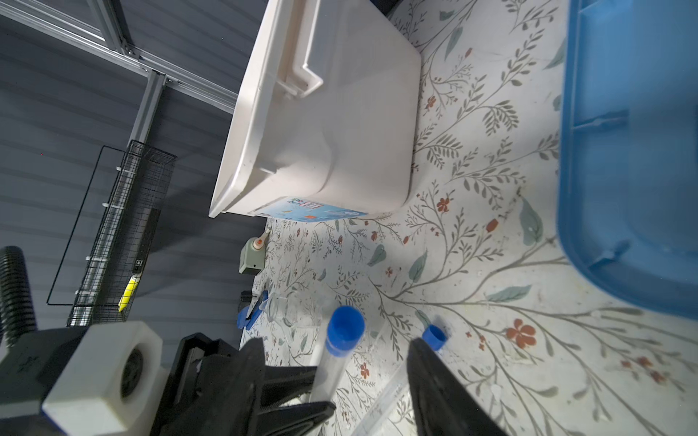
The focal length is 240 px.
Input: Relative to the blue lid @ (345, 327), where is the white bin @ (318, 153) along the camera's left/right, up/down and forward/back axes?
Output: 0.7 inches to the left, 3.5 inches up and 3.6 inches forward
Input: Hey, can you tell me if the blue lid @ (345, 327) is wider than 1 inch?
Output: Nope
